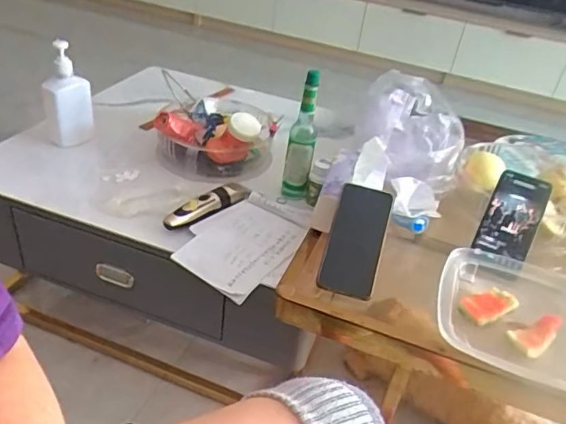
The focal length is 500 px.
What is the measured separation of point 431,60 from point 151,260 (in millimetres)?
2321

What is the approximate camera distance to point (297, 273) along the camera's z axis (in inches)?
29.89

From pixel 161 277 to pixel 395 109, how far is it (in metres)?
0.532

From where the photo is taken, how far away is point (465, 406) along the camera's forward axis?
942 mm

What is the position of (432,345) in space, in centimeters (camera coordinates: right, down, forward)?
(18.4, 16.3, 61.8)

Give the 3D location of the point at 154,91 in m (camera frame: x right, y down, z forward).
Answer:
(-0.308, -0.289, 1.205)

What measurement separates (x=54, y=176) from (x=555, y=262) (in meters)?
0.903

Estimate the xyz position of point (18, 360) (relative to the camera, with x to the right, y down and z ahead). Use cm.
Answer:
(-14.8, 8.3, 28.2)

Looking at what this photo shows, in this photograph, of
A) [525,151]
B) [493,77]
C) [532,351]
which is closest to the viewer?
[532,351]

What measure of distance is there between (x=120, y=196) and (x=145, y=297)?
188 millimetres

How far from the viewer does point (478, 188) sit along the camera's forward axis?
0.854 meters

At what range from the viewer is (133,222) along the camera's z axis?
845 millimetres

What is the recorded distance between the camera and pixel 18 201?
869mm

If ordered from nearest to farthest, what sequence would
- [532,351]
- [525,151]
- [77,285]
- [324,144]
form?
[532,351], [77,285], [525,151], [324,144]

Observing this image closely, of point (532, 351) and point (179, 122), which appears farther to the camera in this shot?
point (179, 122)

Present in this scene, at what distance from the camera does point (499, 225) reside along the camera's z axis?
30.31 inches

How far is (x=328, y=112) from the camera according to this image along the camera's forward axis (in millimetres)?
1335

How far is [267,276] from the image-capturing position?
30.70 inches

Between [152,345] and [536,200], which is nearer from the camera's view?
[536,200]

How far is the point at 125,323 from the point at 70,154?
415mm

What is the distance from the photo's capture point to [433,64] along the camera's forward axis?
2.707 meters

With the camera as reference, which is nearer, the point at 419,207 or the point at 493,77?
the point at 419,207

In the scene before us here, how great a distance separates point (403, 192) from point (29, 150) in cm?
73.4
